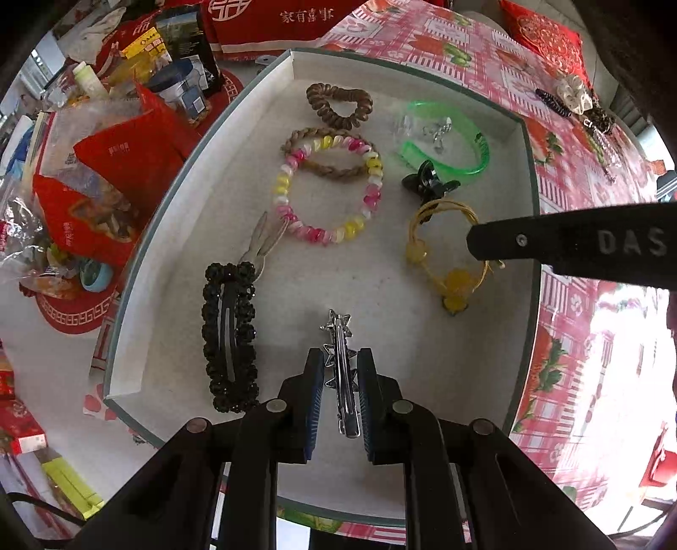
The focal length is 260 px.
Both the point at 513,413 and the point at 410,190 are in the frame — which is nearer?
the point at 513,413

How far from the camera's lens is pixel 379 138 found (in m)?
0.16

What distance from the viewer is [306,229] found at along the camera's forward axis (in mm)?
138

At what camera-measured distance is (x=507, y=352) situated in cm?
12.3

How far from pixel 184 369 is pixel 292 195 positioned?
12.1 cm

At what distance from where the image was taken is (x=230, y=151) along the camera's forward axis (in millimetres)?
151

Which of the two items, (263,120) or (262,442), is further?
(263,120)

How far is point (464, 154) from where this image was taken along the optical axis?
0.538 ft

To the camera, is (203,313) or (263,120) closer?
(203,313)

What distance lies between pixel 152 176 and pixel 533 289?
417 mm

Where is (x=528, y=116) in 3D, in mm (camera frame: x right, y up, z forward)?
(219, 203, 194)

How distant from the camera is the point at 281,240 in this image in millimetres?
142

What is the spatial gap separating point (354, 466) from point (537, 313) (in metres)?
0.13

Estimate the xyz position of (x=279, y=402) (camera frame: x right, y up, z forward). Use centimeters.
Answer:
(-2.0, -3.8, 7.9)

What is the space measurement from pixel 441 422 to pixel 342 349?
64 millimetres

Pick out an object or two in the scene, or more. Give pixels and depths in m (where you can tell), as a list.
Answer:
- black beaded snap clip (230, 334): 0.120 m
- white tray (423, 347): 0.135 m
- yellow corded bracelet (444, 262)
- silver star hair clip (342, 372): 0.124 m
- green bangle (448, 167)
- brown spiral hair tie (339, 105)

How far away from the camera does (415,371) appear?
0.13 m

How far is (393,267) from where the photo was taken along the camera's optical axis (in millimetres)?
143
